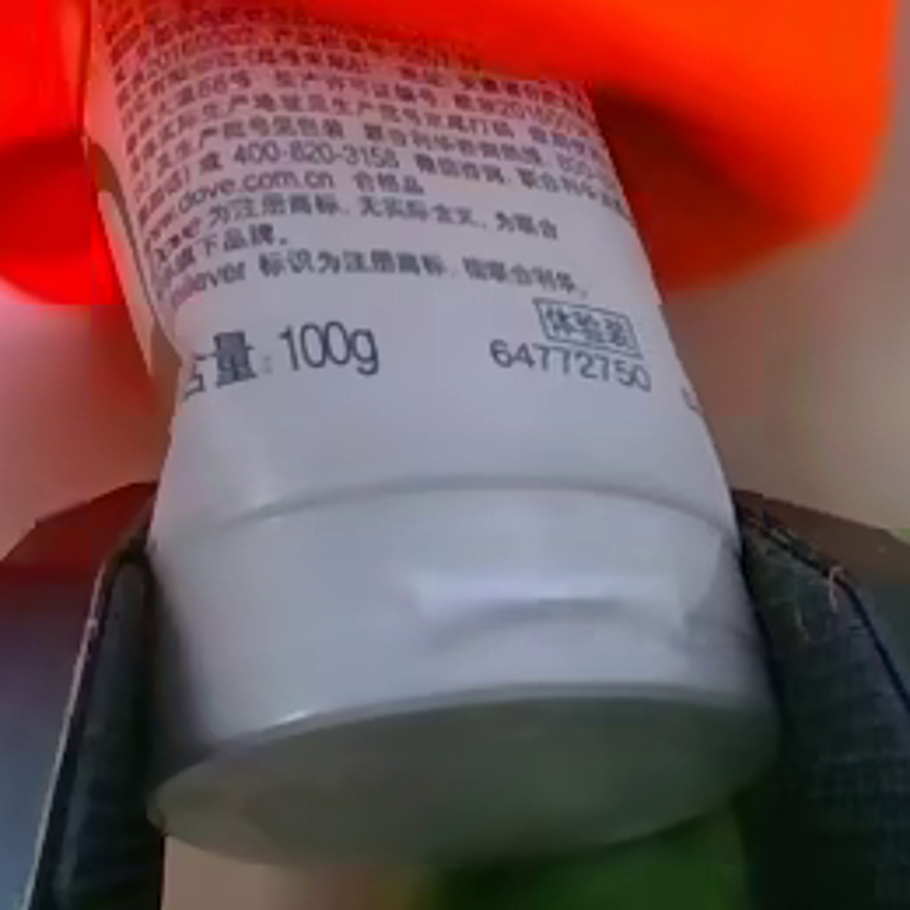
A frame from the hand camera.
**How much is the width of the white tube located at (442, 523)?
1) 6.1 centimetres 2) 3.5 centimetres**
2

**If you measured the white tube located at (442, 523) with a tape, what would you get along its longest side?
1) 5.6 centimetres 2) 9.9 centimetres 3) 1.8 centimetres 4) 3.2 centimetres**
1

